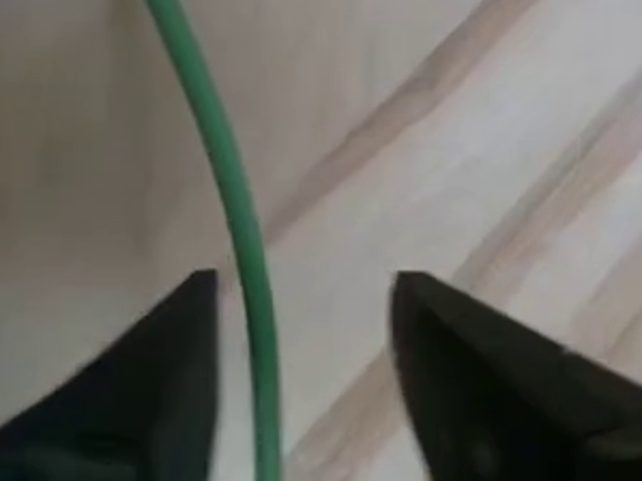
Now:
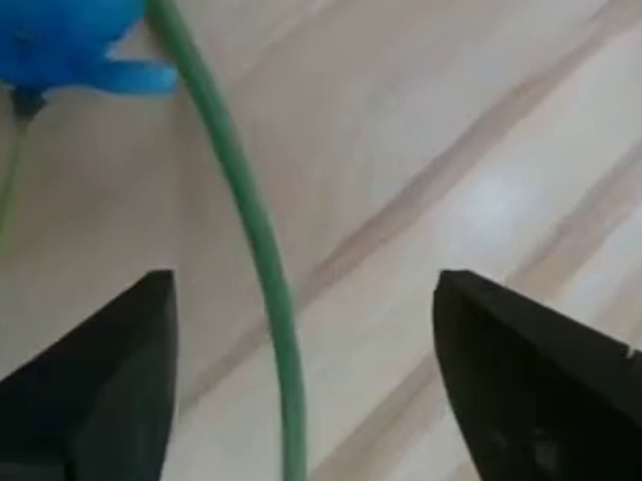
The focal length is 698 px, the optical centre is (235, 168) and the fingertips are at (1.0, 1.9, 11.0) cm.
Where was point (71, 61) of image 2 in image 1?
out of view
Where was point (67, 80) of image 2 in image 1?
out of view
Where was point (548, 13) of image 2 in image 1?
out of view
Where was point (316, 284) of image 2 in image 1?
[308, 193]
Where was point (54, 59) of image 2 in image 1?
out of view
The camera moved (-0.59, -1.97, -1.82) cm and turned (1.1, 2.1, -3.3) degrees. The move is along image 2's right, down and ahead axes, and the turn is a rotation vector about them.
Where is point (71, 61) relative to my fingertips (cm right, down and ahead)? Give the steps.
Match in image 1: out of view, so can't triangulate
Estimated depth ≈ 10.2 cm
Right of the camera = (x − centre x) × depth ÷ focal length = (71 − 235) × 10.2 ÷ 698 = -2.4 cm
Down from the camera = (y − centre y) × depth ÷ focal length = (61 − 168) × 10.2 ÷ 698 = -1.6 cm
From the fingertips = (right, down, depth) − fingertips = (-2.4, -1.6, 10.2) − (1.0, 1.9, 11.0) = (-3.4, -3.5, -0.8) cm
Between the fingers? no
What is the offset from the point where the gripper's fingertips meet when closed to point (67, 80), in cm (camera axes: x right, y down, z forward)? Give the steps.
Match in image 1: out of view, so can't triangulate
Estimated depth ≈ 10.3 cm
Right of the camera = (x − centre x) × depth ÷ focal length = (67 − 235) × 10.3 ÷ 698 = -2.5 cm
Down from the camera = (y − centre y) × depth ÷ focal length = (80 − 168) × 10.3 ÷ 698 = -1.3 cm
From the fingertips = (right, down, depth) − fingertips = (-2.5, -1.3, 10.3) − (1.0, 1.9, 11.0) = (-3.5, -3.2, -0.7) cm
Between the fingers? no
